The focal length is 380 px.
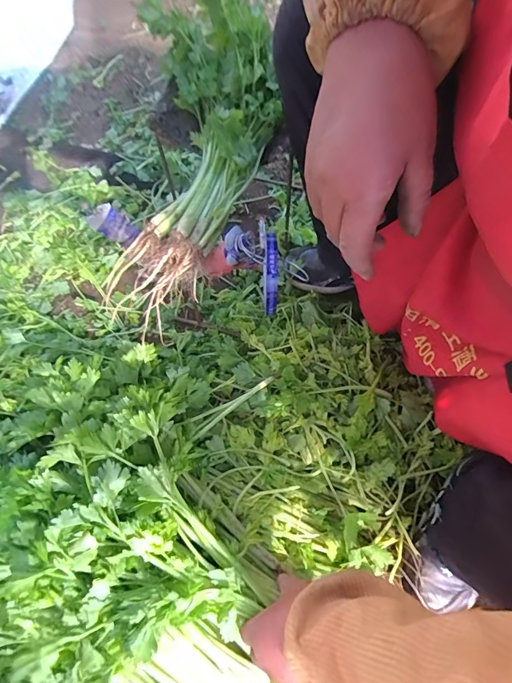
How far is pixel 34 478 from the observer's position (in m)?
0.427

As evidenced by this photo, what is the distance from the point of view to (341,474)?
0.571 m

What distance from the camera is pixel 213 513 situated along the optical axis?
19.45 inches

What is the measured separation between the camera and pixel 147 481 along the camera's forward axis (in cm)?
42.8

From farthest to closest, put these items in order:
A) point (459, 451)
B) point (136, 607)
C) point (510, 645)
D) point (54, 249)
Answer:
point (54, 249)
point (459, 451)
point (136, 607)
point (510, 645)

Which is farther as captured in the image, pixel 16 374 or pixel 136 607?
pixel 16 374

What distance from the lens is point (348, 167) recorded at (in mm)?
244

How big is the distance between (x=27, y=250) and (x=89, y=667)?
2.328 ft

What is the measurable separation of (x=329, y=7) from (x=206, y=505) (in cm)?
51.6

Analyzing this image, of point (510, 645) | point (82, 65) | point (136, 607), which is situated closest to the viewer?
point (510, 645)

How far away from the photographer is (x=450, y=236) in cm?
39.5

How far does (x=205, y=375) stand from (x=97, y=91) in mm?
905

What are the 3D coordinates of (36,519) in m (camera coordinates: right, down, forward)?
(-0.245, 0.198, 0.420)

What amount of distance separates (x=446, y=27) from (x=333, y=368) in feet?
1.469

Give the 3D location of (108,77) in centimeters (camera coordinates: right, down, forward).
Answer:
(-39.9, -71.6, 102.2)

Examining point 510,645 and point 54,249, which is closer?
point 510,645

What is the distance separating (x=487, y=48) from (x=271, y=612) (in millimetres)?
505

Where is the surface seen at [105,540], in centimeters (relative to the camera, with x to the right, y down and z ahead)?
(-16.7, 22.1, 41.8)

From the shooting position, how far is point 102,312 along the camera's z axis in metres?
0.689

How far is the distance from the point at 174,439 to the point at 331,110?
0.421 metres

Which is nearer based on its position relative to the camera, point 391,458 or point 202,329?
point 391,458

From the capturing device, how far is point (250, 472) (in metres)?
0.554

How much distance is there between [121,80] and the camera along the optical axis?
1037 mm
